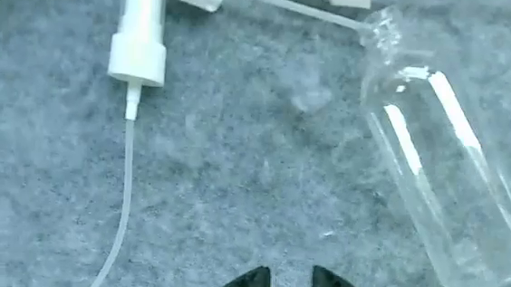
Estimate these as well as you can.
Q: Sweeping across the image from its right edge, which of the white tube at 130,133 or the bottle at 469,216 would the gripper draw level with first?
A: the bottle
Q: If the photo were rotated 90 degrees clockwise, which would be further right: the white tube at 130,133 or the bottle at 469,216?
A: the white tube
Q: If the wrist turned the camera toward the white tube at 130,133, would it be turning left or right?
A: left
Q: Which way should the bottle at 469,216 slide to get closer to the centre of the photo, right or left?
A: left
